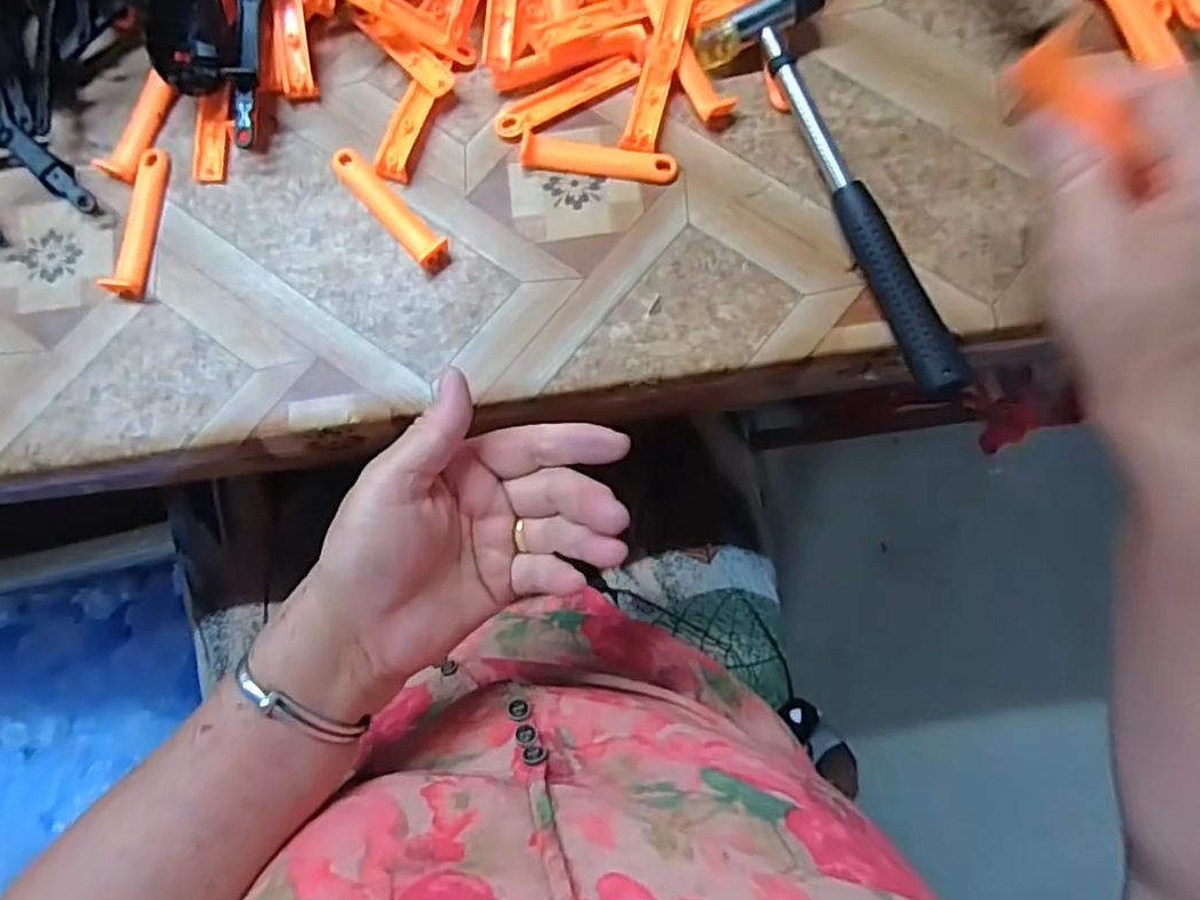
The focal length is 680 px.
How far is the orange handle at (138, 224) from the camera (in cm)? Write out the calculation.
Endpoints: (167, 154), (118, 297)
Actual size ≈ 7.5 cm
Apparent size = sqrt((167 - 118)^2 + (297 - 154)^2) = 151 px
Distance = focal length * actual size / apparent size = 680 * 7.5 / 151 = 33.8 cm
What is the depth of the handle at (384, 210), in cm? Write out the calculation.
Endpoints: (337, 152), (446, 266)
Actual size ≈ 7.7 cm
Apparent size = sqrt((446 - 337)^2 + (266 - 152)^2) = 158 px
Distance = focal length * actual size / apparent size = 680 * 7.7 / 158 = 33.1 cm
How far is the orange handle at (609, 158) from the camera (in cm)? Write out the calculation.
Endpoints: (520, 150), (678, 169)
Actual size ≈ 7.8 cm
Apparent size = sqrt((678 - 520)^2 + (169 - 150)^2) = 159 px
Distance = focal length * actual size / apparent size = 680 * 7.8 / 159 = 33.4 cm
